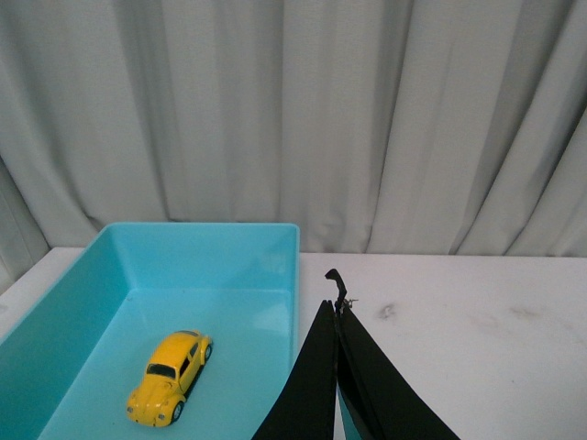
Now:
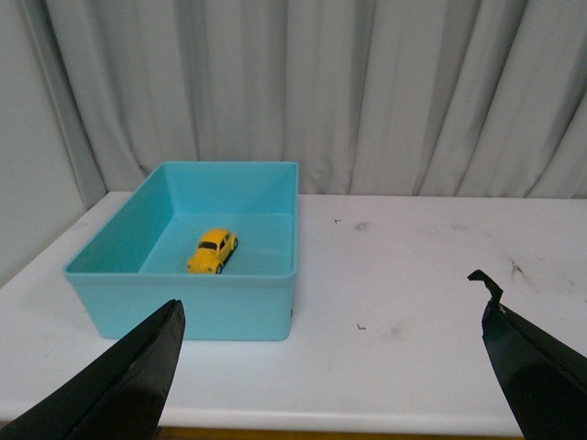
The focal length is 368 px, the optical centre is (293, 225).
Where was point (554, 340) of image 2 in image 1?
on the gripper
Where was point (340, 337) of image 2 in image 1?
hidden
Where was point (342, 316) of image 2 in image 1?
hidden
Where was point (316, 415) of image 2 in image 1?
out of view
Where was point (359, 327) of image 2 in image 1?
hidden
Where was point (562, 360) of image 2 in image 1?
on the gripper
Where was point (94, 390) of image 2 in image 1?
on the gripper
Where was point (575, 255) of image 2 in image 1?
out of view
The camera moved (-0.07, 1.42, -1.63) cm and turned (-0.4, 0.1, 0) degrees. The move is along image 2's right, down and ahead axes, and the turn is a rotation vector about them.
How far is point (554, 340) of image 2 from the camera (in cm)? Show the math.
Same point in image 1: it moves with the camera, so can't triangulate
Estimated depth: about 8.1 cm
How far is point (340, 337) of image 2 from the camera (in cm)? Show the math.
Same point in image 1: hidden, so can't triangulate
Estimated depth: about 42.9 cm
